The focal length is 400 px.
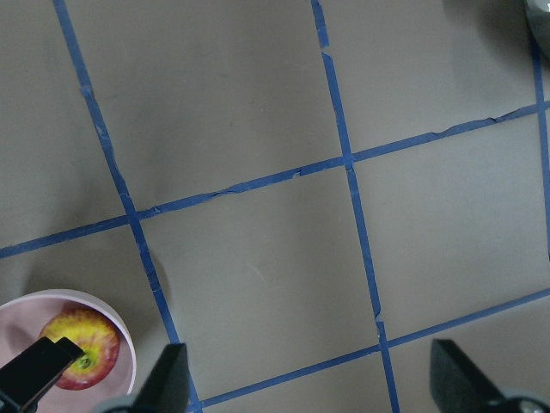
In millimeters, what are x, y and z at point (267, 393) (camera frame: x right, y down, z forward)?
(-15, 228, 476)

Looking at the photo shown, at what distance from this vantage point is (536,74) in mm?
446

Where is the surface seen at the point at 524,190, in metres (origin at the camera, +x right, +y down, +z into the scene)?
(0.293, -0.016, 0.474)

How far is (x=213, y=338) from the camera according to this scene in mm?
451

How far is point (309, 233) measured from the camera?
1.452 ft

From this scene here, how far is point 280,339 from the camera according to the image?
463 mm

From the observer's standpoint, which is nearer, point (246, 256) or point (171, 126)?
point (171, 126)

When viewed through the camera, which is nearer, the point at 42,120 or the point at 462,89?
the point at 42,120

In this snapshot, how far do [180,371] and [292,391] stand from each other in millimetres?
390

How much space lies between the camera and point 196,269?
43.1 cm

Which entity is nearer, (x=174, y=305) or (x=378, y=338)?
(x=174, y=305)

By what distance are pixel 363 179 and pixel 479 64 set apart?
0.582 ft

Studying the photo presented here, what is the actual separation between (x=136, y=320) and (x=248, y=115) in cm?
25.2

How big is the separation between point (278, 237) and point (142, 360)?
207 mm

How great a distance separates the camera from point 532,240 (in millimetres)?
490

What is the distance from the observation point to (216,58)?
390mm

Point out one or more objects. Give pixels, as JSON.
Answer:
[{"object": "apple", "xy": [83, 345]}]

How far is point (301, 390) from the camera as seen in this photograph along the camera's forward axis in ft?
1.584
